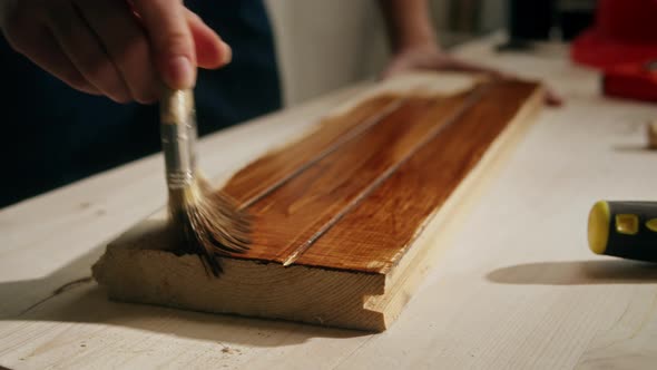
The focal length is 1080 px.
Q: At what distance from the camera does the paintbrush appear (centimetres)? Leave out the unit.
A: 54.5
